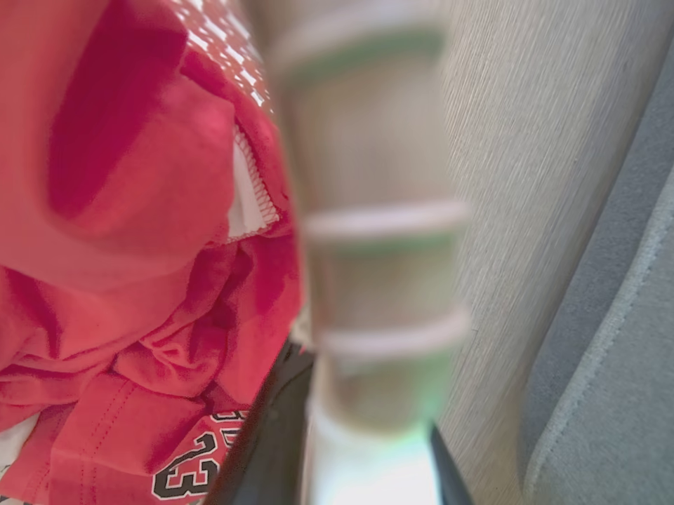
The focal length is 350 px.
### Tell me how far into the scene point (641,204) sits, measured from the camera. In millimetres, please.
197mm

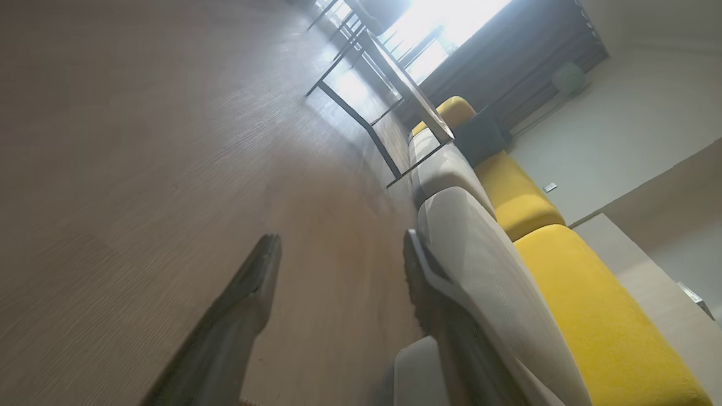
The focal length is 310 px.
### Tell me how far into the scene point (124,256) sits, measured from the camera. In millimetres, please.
532mm

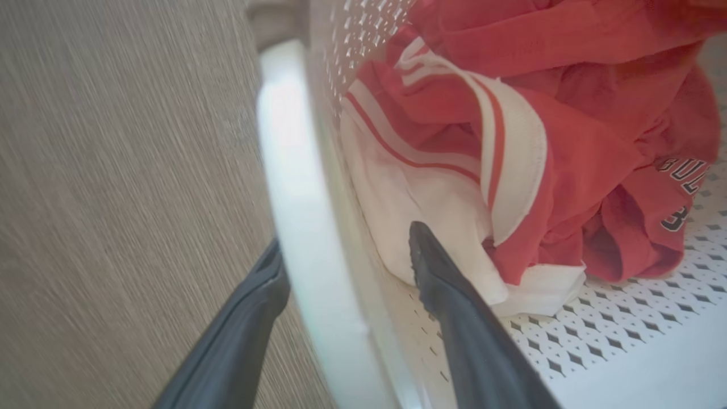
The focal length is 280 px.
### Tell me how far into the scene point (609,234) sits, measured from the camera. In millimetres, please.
179mm

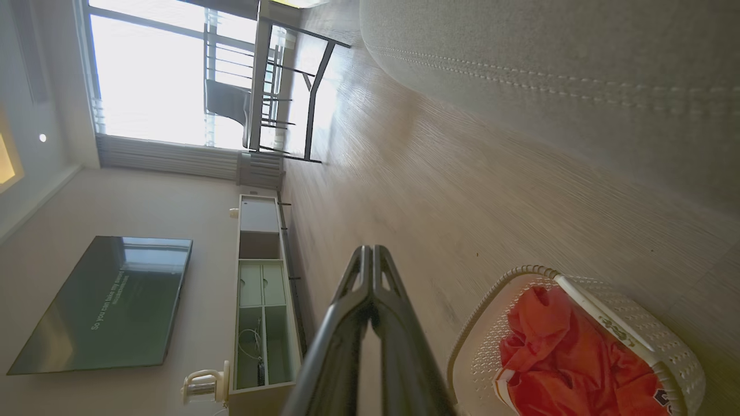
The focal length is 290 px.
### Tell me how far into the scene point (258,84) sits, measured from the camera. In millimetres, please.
1408mm

